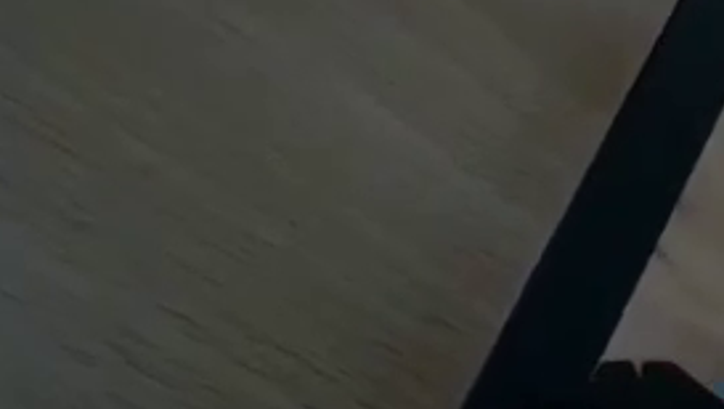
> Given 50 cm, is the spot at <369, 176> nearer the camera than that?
yes
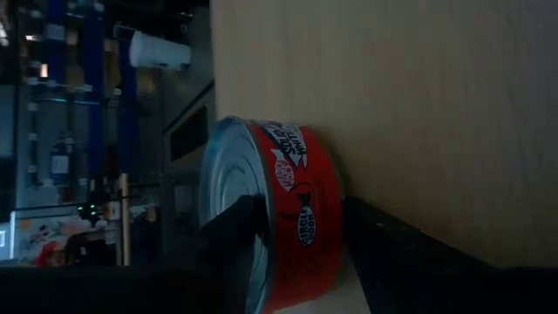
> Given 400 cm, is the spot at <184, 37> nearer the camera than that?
yes
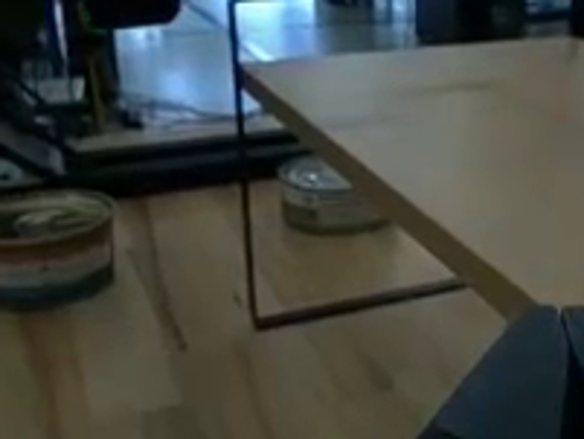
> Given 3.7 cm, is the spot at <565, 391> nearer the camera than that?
no
